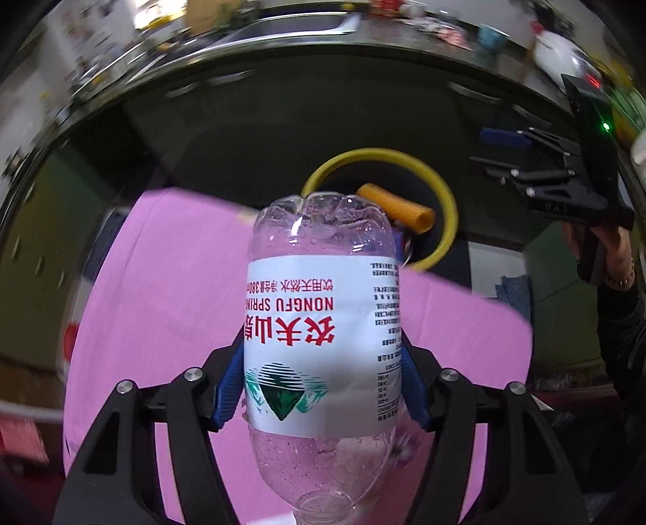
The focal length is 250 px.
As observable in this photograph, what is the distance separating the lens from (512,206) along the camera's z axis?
0.709 m

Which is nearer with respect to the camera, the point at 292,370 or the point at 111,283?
the point at 292,370

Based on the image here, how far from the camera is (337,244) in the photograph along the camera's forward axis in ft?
0.288

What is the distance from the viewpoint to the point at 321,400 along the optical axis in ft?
0.242

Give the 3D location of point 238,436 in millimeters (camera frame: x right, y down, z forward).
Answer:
(-82, 171, 194)

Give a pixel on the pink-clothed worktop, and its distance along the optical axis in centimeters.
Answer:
(161, 303), 25.1 centimeters

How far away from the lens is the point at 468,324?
222 millimetres

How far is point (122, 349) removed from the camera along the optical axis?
0.227 m

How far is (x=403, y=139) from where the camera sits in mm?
598

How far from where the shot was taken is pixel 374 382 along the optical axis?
0.256 ft

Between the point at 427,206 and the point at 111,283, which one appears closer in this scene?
the point at 111,283

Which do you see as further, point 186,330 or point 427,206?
point 427,206

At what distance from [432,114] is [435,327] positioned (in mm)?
543

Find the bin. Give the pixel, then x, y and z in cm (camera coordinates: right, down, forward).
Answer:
[444, 194], at (19.2, -10.8, 34.0)

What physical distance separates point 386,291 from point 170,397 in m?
0.084

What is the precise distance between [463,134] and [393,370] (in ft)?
2.240

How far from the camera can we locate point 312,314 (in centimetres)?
8.0

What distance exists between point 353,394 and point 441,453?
37mm

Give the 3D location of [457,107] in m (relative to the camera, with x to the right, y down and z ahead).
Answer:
(0.336, -0.384, 0.451)
